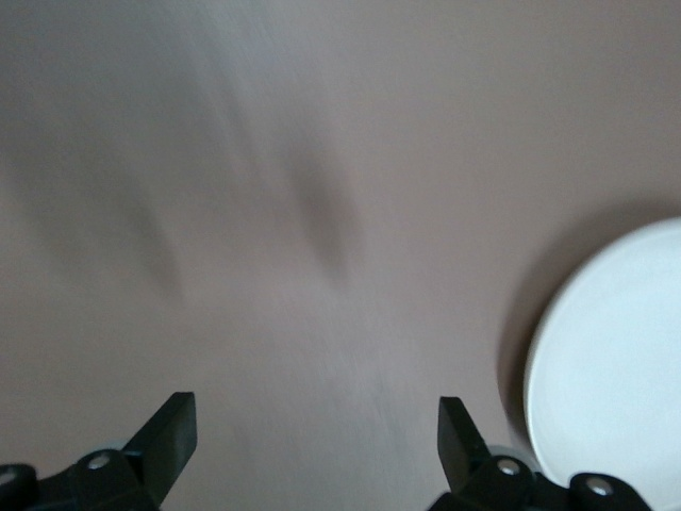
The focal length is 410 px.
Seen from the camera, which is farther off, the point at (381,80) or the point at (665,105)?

the point at (665,105)

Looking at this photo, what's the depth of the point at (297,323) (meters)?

around 0.237m

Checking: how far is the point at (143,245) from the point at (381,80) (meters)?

around 0.154m

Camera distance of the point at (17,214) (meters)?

around 0.202m

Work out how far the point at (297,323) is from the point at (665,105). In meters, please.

around 0.265m

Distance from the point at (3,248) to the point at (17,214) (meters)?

around 0.019m

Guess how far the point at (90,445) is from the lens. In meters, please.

around 0.227m

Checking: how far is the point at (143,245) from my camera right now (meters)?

around 0.215m

